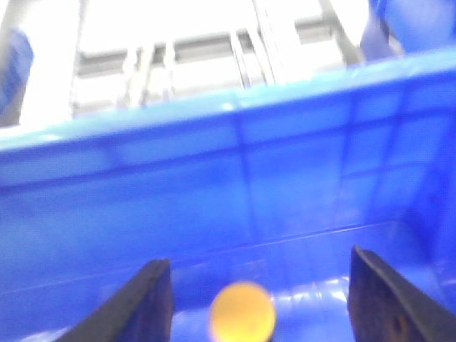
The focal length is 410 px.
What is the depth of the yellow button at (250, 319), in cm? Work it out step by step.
Actual size ≈ 3.8 cm
Edge pixels: (210, 319), (275, 319)
Size in pixels = 275 - 210 = 65 px
Depth = focal length * actual size / size in pixels = 410 * 3.8 / 65 = 24.0 cm
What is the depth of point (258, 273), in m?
0.330
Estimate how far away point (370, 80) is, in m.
0.224
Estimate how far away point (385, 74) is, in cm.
22.5
